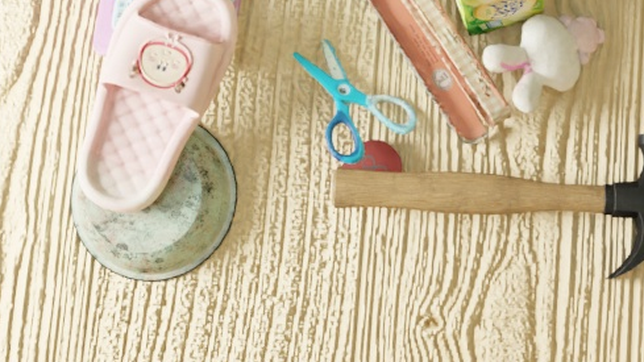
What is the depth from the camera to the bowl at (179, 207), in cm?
111.8
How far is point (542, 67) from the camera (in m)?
1.106
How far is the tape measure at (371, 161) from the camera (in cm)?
112.4
